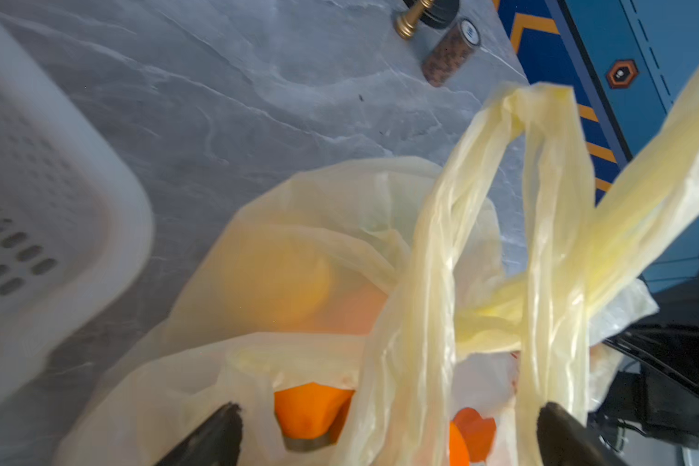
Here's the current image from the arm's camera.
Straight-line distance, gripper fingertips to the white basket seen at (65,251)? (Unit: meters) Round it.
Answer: The gap is 0.23 m.
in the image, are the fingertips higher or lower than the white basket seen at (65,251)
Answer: The fingertips are lower in the image.
